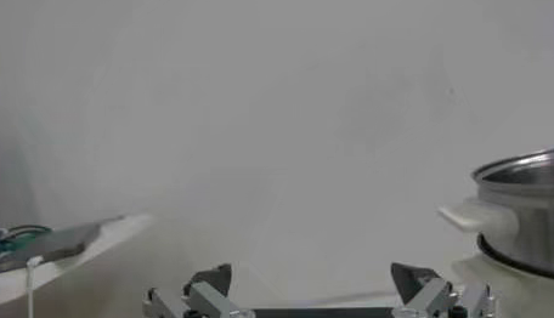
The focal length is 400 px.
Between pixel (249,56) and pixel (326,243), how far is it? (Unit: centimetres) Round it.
That's roughly 35 centimetres.
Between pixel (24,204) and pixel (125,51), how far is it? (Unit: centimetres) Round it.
That's roughly 35 centimetres.
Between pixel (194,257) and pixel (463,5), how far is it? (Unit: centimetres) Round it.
That's roughly 62 centimetres.
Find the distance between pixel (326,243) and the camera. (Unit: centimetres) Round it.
I'd say 69 centimetres.
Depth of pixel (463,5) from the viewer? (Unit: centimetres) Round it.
About 64 centimetres from the camera.
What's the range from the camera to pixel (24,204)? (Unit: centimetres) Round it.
77 centimetres or so.
